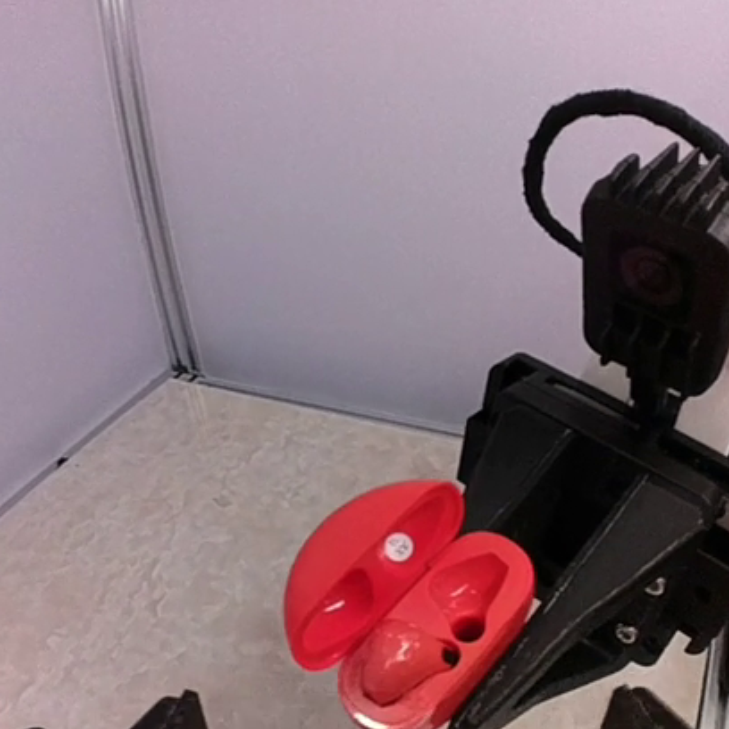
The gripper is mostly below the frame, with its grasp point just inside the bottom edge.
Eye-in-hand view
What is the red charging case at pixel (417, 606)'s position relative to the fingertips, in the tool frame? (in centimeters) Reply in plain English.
To get to the red charging case at pixel (417, 606): 0.3 centimeters to the right, 0.2 centimeters up and 2.7 centimeters forward.
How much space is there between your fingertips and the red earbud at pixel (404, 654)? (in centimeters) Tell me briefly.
Something like 1.7 centimeters.
